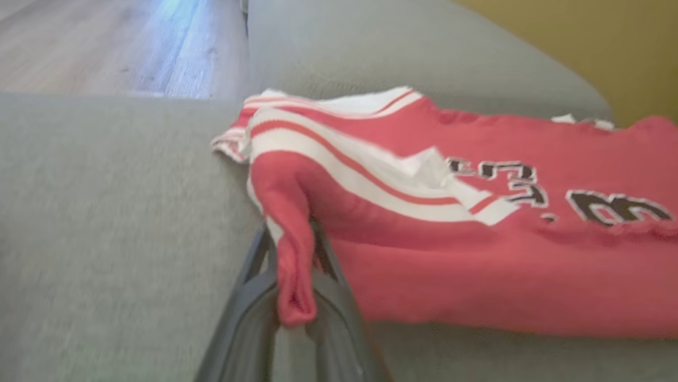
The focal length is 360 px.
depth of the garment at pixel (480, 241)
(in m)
0.155 m
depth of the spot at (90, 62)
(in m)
1.084 m
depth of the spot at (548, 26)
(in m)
0.828 m
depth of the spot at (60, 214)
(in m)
0.151 m
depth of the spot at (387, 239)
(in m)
0.135 m
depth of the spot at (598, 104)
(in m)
0.627 m
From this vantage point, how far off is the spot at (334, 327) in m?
0.070 m
